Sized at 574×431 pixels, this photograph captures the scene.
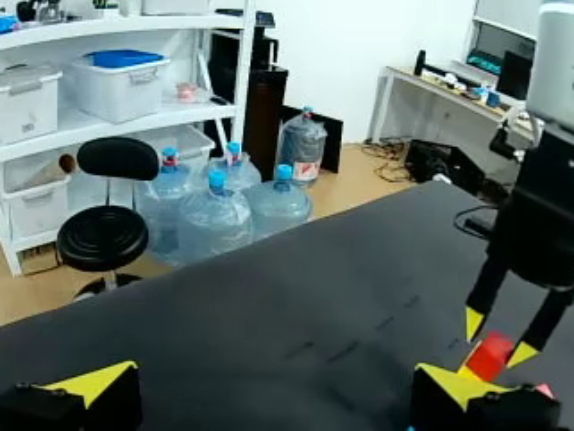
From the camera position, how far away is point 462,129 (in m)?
2.81

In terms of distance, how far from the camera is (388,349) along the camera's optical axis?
41.7 centimetres

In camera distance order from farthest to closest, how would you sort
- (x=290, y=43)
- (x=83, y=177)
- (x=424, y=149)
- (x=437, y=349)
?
(x=424, y=149)
(x=290, y=43)
(x=83, y=177)
(x=437, y=349)

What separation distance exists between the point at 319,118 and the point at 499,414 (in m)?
2.25

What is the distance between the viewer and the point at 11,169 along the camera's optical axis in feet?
4.12

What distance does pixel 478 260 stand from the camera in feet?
2.00

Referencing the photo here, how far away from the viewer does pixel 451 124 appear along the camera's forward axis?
2887 mm

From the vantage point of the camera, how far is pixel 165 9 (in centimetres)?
122.5

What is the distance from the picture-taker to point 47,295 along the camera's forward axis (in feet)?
4.17

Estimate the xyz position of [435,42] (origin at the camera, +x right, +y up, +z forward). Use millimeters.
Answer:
(1209, 1416, 2664)

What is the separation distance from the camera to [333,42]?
2.24 m

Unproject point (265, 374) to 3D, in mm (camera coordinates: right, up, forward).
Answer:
(-22, -165, 366)

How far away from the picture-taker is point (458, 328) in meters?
0.46

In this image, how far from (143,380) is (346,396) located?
208 millimetres

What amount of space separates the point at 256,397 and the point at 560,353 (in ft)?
1.49

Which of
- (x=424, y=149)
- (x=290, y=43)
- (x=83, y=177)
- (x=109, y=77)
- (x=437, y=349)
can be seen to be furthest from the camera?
(x=424, y=149)

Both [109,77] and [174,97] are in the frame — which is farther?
[174,97]

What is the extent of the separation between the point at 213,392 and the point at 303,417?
9.1cm

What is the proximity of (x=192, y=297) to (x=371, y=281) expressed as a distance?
0.810 feet

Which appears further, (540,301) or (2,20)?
(2,20)

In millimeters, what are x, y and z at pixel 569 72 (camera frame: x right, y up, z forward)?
(170, 88, 168)

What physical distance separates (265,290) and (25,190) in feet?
4.02

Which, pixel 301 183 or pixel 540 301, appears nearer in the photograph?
pixel 540 301
